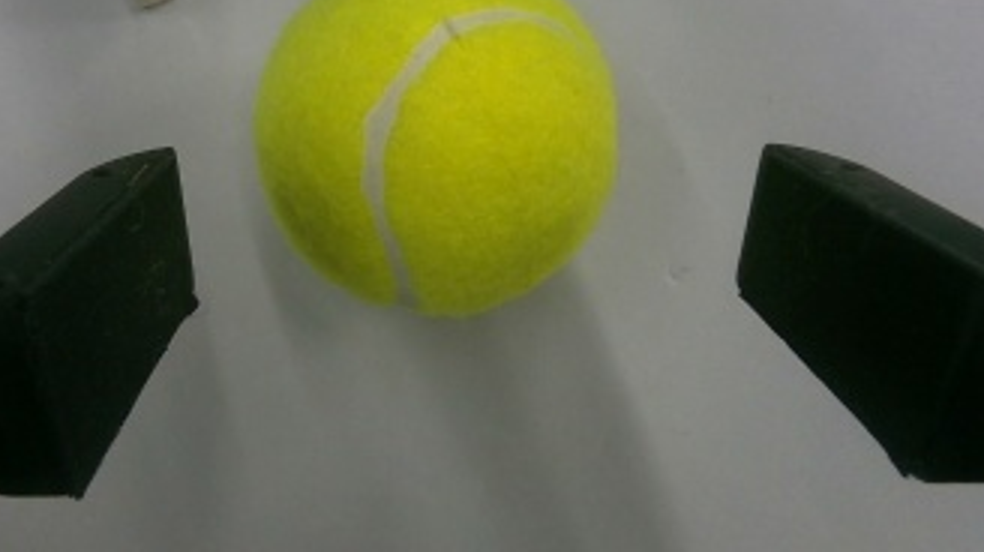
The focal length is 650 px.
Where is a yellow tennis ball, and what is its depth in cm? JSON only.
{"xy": [436, 124], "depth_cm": 9.2}
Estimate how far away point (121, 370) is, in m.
0.076
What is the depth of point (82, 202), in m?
0.078
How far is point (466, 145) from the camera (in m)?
0.092
